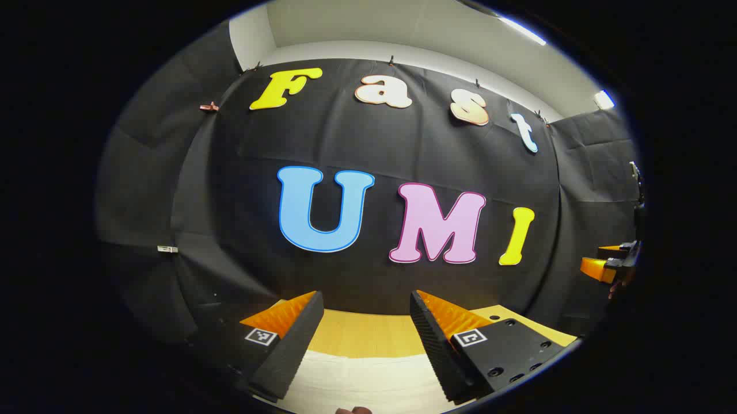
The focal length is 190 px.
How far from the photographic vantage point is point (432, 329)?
74mm

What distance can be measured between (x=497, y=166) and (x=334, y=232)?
675 millimetres

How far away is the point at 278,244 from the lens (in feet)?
1.894

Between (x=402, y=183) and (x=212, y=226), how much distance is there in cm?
75.2

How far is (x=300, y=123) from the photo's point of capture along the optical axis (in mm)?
534

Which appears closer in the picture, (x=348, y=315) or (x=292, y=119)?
(x=292, y=119)

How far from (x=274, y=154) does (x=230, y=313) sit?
80.4cm

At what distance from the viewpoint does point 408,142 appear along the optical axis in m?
0.553

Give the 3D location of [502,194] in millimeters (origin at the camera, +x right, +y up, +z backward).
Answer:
(521, 68, -579)

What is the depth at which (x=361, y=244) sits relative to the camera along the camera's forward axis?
594 millimetres

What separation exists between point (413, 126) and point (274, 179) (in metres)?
0.503

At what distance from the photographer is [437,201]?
0.577m

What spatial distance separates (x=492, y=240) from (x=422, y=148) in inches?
18.35

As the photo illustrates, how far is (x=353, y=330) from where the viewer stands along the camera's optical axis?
561 mm

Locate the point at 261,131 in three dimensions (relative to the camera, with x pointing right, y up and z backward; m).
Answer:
(-0.390, 0.323, -0.533)

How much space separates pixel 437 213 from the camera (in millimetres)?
578

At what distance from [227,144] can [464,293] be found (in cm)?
116.9

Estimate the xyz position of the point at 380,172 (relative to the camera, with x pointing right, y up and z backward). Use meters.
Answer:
(0.039, 0.134, -0.561)

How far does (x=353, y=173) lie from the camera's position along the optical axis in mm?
556
